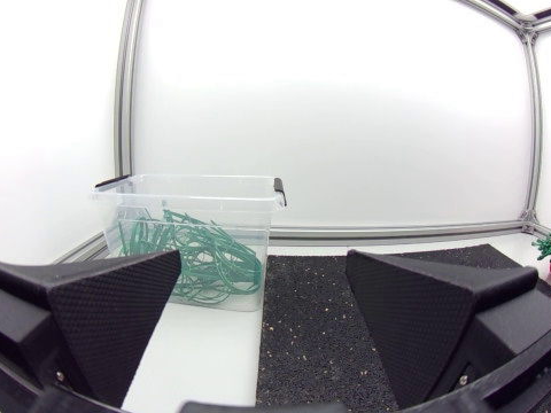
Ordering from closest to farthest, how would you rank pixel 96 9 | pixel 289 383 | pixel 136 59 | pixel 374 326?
pixel 374 326 < pixel 289 383 < pixel 96 9 < pixel 136 59

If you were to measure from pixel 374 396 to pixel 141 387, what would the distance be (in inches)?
9.37

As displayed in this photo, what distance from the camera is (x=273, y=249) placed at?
0.586 m

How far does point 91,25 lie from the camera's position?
1.158ft

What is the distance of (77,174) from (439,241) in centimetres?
89.8

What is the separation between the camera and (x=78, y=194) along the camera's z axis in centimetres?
42.5

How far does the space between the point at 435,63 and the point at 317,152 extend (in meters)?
0.438

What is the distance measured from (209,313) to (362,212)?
45.8cm

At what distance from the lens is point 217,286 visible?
34.6cm

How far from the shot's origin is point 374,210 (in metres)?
0.647

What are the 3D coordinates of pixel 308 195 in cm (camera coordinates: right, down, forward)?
(8.0, -2.6, 63.6)

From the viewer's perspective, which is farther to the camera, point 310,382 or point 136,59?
point 136,59

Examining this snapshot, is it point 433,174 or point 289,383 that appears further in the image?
point 433,174

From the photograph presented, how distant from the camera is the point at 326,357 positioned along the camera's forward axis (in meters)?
0.260

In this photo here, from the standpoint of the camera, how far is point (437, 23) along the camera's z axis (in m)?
0.504

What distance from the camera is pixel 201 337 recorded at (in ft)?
0.970

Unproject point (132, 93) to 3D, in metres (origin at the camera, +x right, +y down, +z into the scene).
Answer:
(-0.363, -0.284, 0.545)

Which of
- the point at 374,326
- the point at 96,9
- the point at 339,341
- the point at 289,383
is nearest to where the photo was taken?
the point at 374,326

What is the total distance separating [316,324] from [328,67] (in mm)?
549

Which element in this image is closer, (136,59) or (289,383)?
(289,383)

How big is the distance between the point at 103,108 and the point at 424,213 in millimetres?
875

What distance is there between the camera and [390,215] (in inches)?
25.60

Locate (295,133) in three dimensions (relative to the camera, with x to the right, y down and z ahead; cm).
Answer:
(4.8, -17.2, 59.7)
